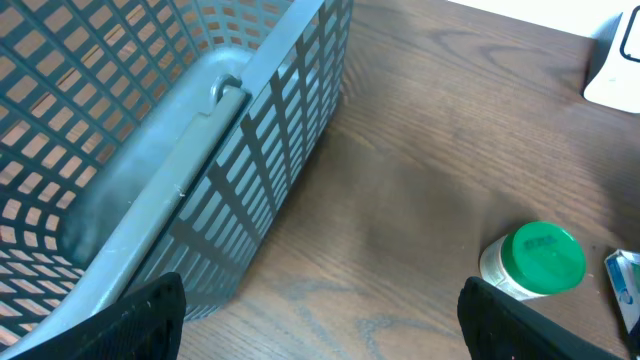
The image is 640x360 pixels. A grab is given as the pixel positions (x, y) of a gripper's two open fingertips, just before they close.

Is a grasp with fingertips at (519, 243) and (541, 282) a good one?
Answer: No

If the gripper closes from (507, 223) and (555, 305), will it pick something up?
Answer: Yes

